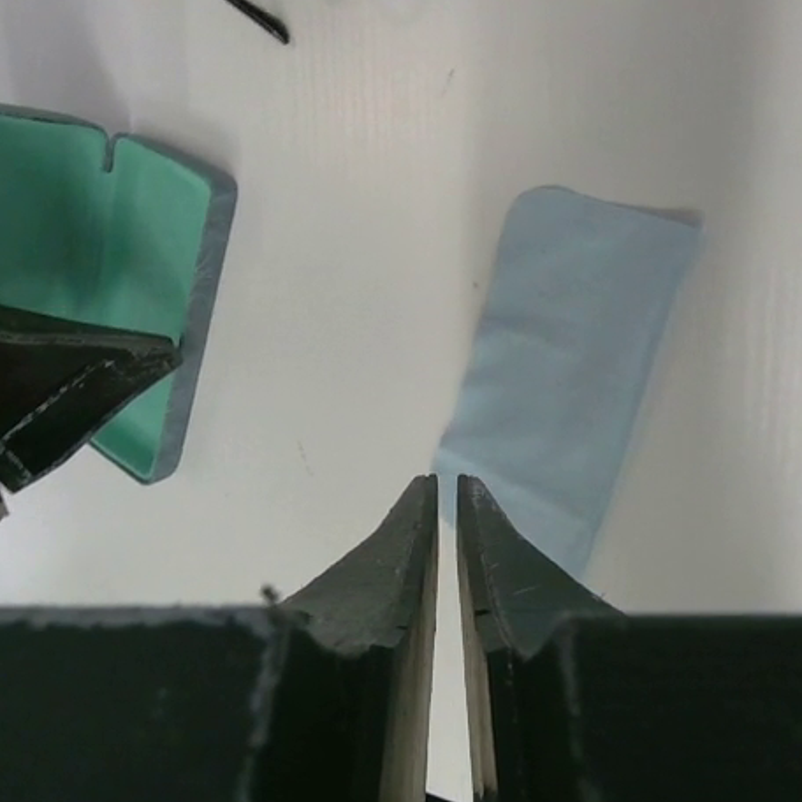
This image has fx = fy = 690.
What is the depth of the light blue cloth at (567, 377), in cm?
25.7
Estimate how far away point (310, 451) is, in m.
0.315
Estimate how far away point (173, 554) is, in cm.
37.8
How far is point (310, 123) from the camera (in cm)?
27.8
